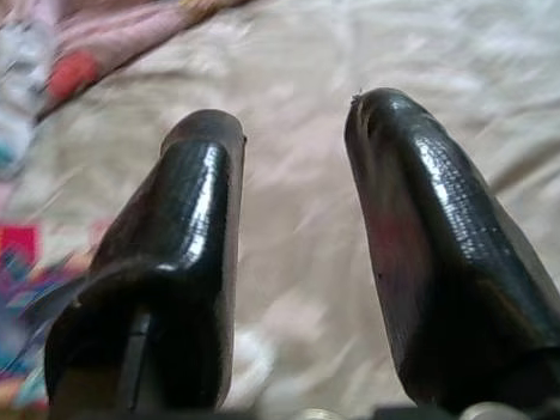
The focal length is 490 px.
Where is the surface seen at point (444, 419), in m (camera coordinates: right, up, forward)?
(0.020, -0.026, 0.059)

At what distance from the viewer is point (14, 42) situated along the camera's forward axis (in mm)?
514

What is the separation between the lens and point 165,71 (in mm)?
561

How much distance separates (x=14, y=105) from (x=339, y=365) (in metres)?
0.40

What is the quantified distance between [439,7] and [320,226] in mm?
408

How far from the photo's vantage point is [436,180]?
2.70 inches

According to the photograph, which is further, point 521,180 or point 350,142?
point 521,180

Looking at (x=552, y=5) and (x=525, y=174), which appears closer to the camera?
(x=525, y=174)

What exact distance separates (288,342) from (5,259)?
0.758 ft

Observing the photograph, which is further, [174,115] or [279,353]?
[174,115]

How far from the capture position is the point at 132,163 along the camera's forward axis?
0.46 meters

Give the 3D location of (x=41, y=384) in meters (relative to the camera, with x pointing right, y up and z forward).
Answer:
(-0.151, -0.110, 0.307)

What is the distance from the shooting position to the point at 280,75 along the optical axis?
54.2cm

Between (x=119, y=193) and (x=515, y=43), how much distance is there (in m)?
0.48

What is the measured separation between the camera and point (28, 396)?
0.30 m

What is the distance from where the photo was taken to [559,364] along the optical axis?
68mm

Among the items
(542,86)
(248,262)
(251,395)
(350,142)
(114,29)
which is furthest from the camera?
(114,29)

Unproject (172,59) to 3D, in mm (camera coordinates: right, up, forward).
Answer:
(-130, 183, 577)

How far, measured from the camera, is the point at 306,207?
40.8cm

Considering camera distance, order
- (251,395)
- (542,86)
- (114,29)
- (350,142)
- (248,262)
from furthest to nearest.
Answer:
(114,29), (542,86), (248,262), (251,395), (350,142)

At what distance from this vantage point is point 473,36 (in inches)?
22.56

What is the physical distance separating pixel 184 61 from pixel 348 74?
0.20 metres

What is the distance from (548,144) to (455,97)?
10.5cm
